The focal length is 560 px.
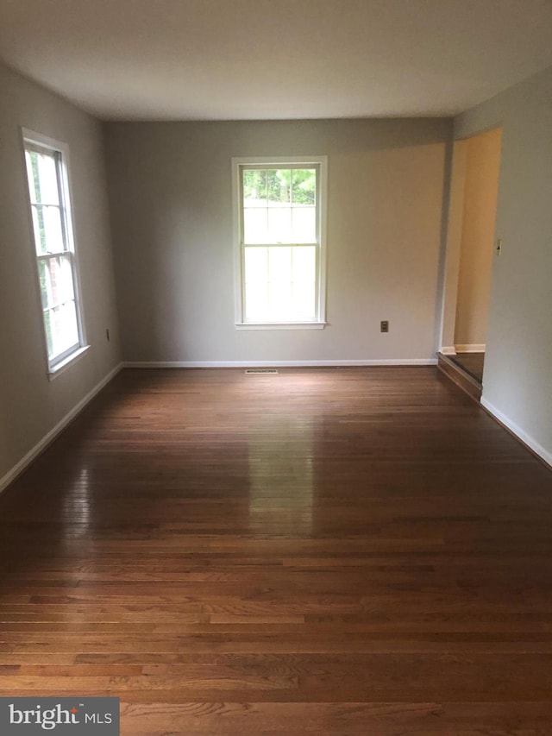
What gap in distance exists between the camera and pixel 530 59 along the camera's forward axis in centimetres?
327

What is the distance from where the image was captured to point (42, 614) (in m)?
2.24

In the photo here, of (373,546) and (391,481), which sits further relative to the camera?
(391,481)

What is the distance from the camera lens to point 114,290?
5.61m

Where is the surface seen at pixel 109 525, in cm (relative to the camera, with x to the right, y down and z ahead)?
(-86, 82, 291)

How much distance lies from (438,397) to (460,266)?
5.44 feet

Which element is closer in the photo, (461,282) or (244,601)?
(244,601)

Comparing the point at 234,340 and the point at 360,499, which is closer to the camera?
the point at 360,499

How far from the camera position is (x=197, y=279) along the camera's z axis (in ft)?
18.5

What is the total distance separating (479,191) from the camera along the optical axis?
5562 millimetres

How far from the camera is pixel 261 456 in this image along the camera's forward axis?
12.2 feet

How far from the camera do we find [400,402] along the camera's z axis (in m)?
4.75

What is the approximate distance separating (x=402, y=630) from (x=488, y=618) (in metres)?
0.36

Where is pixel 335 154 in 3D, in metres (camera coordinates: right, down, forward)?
(0.57, -2.04, 5.36)

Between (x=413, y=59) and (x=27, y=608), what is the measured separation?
343cm

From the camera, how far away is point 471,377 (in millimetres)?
4926

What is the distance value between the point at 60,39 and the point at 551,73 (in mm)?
2826

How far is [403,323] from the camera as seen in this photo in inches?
228

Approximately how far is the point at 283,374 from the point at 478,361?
1930mm

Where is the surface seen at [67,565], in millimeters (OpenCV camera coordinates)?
(-959, 909, 2572)

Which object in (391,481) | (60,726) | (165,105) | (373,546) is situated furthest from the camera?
(165,105)

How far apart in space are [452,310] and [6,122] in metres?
4.23

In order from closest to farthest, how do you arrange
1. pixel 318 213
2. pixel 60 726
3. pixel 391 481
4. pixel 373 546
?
pixel 60 726 < pixel 373 546 < pixel 391 481 < pixel 318 213
